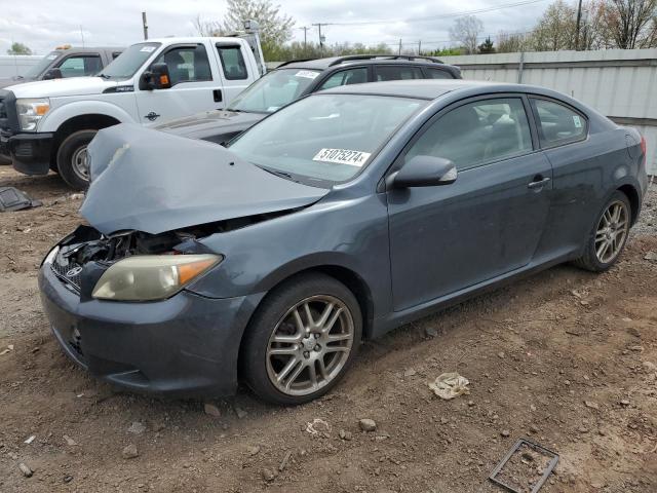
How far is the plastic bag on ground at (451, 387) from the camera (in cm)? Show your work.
Endpoints: (428, 385), (469, 385)
True size ≈ 23.2 cm
Size in the image = 469 − 428 = 41 px
Focal length ≈ 550 px
Depth = focal length × true size / size in the image = 550 × 23.2 / 41 = 311.2 cm
